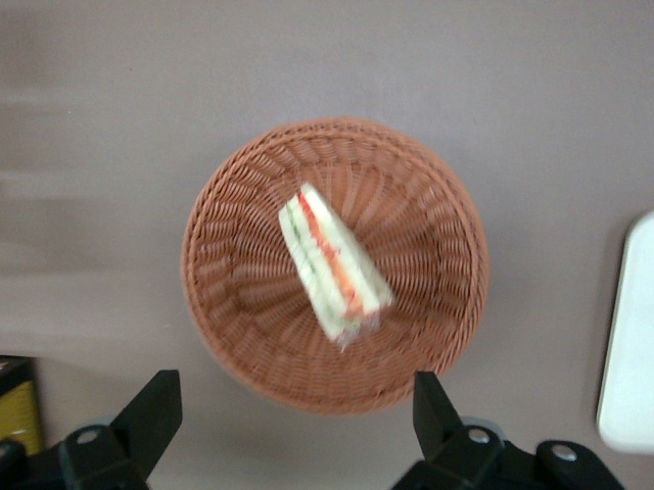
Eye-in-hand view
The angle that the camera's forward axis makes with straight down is 12°.
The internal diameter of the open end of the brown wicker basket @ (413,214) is 27.4 cm.
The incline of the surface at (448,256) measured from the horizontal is 62°.
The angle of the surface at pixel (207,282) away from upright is 31°.
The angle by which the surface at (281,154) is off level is 59°.
